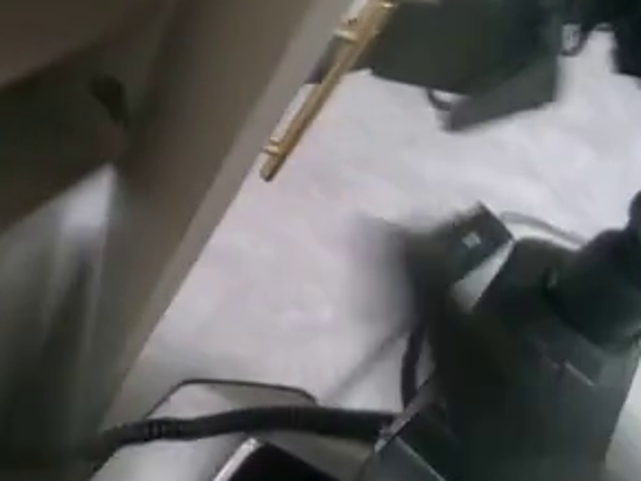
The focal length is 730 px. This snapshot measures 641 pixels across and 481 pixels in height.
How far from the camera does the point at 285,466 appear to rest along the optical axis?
71.0 cm

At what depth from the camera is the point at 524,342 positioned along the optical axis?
0.600 metres

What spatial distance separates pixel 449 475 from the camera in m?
0.554

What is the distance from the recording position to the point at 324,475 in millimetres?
712

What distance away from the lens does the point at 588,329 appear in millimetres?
606

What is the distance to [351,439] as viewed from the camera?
2.448 ft

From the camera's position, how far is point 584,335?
2.001 ft

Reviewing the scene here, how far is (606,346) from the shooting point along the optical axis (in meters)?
0.613
